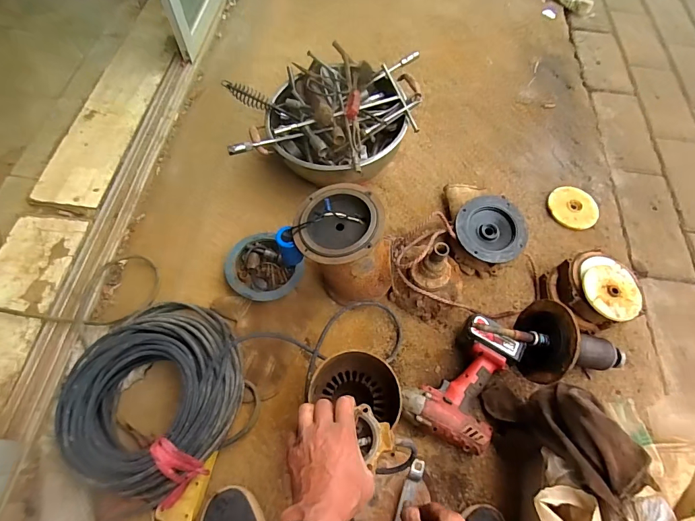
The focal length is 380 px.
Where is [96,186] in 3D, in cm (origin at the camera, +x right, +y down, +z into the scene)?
(-64.3, -18.9, 98.6)

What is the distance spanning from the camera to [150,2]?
4.321ft

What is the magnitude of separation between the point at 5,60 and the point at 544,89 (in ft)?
5.319

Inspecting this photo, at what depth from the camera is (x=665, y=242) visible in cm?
93.1

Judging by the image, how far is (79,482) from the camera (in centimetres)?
60.5

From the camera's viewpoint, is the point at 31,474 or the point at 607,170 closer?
the point at 31,474

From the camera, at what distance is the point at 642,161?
3.571 ft

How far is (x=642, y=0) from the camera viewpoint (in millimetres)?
1476

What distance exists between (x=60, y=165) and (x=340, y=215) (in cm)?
83.8

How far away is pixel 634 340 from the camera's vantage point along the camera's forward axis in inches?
31.52

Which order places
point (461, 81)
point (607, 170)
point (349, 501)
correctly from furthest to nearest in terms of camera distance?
point (461, 81) → point (607, 170) → point (349, 501)

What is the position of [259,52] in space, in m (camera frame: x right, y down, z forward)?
(-0.260, -0.614, 1.137)

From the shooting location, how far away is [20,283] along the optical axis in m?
0.857

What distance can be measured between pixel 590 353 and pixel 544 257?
24.7 centimetres

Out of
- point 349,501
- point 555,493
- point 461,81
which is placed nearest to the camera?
point 349,501

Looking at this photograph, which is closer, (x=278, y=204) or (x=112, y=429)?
(x=112, y=429)

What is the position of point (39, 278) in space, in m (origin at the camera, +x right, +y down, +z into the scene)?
(-0.694, 0.040, 0.867)

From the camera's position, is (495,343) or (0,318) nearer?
(495,343)

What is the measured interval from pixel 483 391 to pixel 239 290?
0.505 m

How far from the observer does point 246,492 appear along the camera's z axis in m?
0.614

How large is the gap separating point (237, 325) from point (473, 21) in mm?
1249

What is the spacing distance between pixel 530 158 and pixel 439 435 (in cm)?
75.1

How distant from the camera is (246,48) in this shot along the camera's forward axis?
1.162 meters
